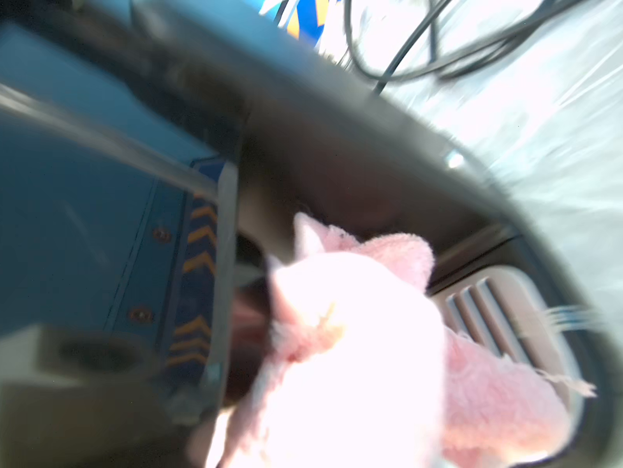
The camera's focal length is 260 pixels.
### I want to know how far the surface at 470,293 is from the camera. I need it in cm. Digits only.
14.8

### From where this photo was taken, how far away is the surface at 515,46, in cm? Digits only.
18.0

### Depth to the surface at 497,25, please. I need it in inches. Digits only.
7.6

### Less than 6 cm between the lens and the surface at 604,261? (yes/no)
No

